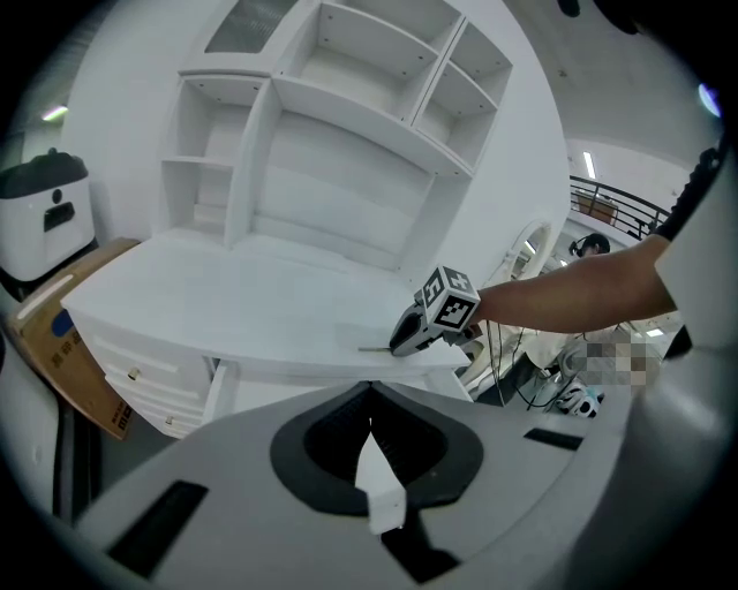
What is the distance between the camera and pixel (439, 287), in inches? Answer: 9.9
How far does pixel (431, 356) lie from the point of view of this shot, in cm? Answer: 40.0
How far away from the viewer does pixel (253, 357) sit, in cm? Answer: 22.7
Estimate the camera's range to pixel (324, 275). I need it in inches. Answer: 21.6
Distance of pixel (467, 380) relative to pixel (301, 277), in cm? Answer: 129.5
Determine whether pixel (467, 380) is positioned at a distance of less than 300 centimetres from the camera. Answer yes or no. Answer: Yes.
